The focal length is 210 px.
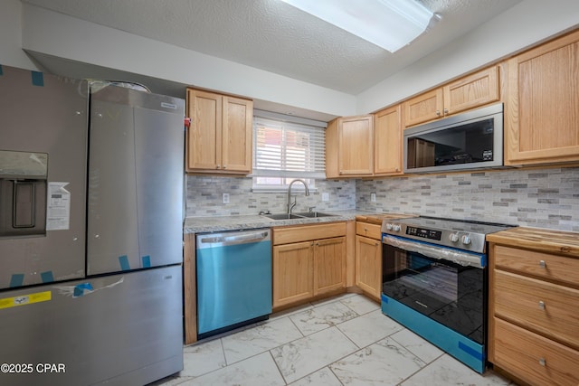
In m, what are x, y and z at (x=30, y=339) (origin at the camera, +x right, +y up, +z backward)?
(-1.28, -0.73, -1.04)

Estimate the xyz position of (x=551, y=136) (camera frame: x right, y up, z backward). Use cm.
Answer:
(165, 36, -132)

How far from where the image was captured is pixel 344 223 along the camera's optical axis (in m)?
2.37

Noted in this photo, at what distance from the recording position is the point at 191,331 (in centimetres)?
166

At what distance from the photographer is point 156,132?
4.32 feet

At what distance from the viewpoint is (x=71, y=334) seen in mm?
1106

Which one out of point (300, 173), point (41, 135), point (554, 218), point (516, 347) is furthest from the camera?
point (300, 173)

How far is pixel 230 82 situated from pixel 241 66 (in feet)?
0.71

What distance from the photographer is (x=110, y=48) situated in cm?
161

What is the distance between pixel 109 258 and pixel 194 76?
5.22ft

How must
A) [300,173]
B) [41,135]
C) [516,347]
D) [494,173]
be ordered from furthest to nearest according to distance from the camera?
[300,173] > [494,173] > [516,347] > [41,135]

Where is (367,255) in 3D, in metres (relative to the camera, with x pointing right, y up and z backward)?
(0.85, -0.68, -2.28)

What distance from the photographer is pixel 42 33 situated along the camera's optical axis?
1.45 meters

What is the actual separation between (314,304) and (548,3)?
2.88 m

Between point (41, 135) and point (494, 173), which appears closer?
point (41, 135)

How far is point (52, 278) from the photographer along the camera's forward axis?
1.08 meters

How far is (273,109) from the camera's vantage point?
249cm

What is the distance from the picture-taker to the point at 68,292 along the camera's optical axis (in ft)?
3.62

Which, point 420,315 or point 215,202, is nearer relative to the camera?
point 420,315

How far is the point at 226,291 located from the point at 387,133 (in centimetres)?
232

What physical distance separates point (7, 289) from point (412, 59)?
3.25 metres

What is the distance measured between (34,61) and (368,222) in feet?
10.2

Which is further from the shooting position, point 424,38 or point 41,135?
point 424,38
